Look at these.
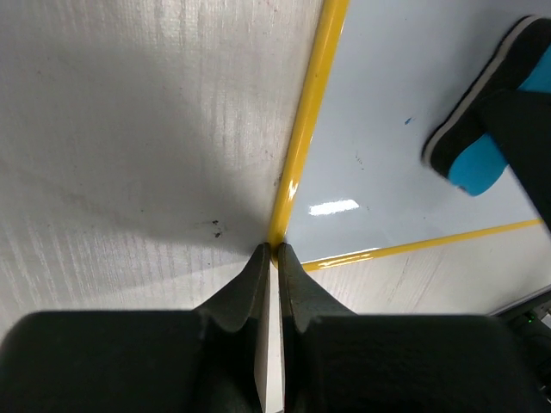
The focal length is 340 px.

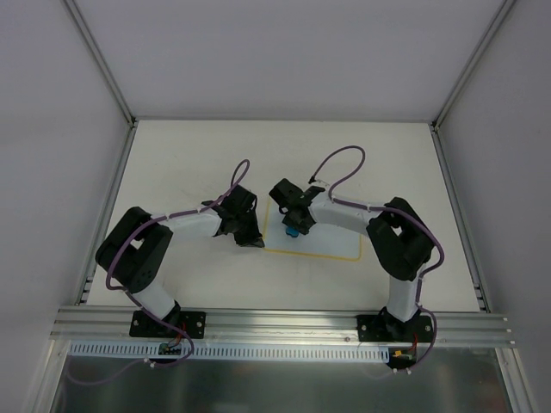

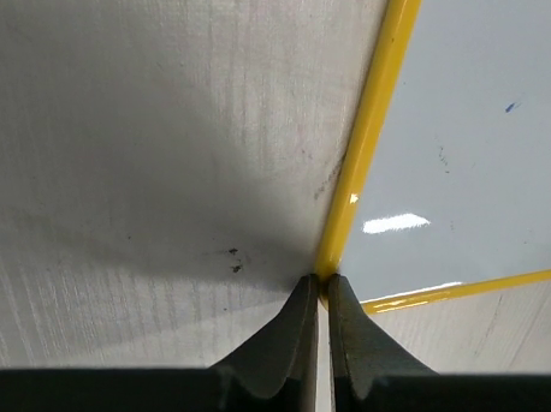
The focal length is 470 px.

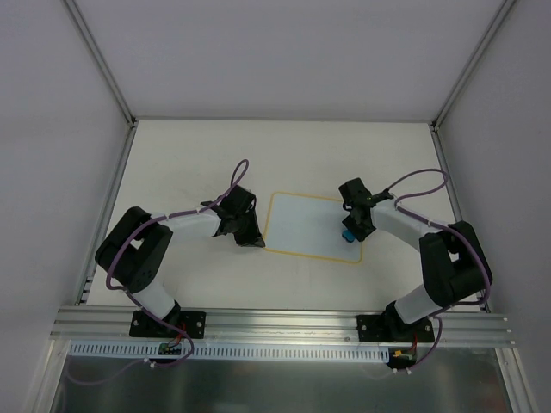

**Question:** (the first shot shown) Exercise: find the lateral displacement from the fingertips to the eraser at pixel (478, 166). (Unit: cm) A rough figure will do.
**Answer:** right by 10 cm

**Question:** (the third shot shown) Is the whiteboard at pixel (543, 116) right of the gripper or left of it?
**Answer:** right

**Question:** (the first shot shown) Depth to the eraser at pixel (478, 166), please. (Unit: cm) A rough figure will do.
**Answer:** 15 cm

